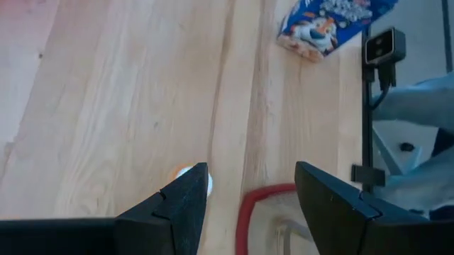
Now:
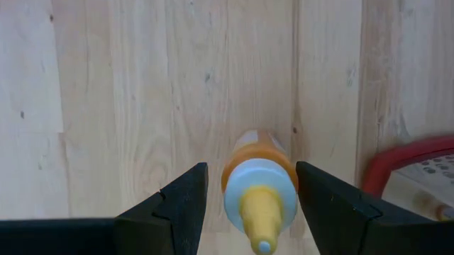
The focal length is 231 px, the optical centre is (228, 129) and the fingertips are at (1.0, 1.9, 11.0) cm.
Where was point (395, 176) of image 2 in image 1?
[258, 205]
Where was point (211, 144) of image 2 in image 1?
[148, 172]
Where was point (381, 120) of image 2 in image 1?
[255, 169]
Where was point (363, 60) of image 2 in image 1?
[248, 132]
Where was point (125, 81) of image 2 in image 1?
[91, 113]
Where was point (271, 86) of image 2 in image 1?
[196, 139]
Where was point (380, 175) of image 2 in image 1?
[252, 203]
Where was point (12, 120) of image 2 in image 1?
out of view
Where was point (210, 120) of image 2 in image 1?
[151, 154]
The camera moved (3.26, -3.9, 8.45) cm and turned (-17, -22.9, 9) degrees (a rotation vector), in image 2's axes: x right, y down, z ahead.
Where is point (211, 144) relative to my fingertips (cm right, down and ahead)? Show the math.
Same point in image 1: (148, 172)
Lens distortion: small
Without the rotation = (148, 172) rotated by (17, 22.9, -9) degrees = (246, 106)
Shift in y = 106 − 144 = -38 px
Pixels from centre = 106 − 129 = -23 px
Depth = (focal length × move down − pixels from centre × move ahead) ÷ shift = (231 × (-3.9) − (-23) × 8.45) ÷ (-38) = (-900.9 − (-194.35)) ÷ (-38) = -706.55 ÷ (-38) = 18.6 cm
Right of the camera = (x − centre x) × depth ÷ focal length = (211 − 228) × 18.6 ÷ 231 = -1.4 cm
Down from the camera = (y − centre y) × depth ÷ focal length = (144 − 129) × 18.6 ÷ 231 = 1.2 cm
Offset = (right, down, depth) − fingertips = (-1.4, 1.2, 18.6) − (1.0, 1.9, 11.0) = (-2.4, -0.7, 7.6) cm
Would closing now pinch that exact spot? no
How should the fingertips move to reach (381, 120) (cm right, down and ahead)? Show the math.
Same point in image 1: (255, 169)
Lens distortion: small
Without the rotation = (255, 169) rotated by (17, 22.9, -9) degrees = (360, 86)
Shift in y = 86 − 120 = -34 px
Pixels from centre = 86 − 129 = -43 px
Depth = (focal length × move down − pixels from centre × move ahead) ÷ shift = (231 × (-3.9) − (-43) × 8.45) ÷ (-34) = (-900.9 − (-363.35)) ÷ (-34) = -537.55 ÷ (-34) = 15.8 cm
Right of the camera ≈ 10.6 cm
Down from the camera ≈ -0.7 cm
Offset = (right, down, depth) − fingertips = (10.6, -0.7, 15.8) − (1.0, 1.9, 11.0) = (9.6, -2.6, 4.8) cm
Would closing now pinch that exact spot? no
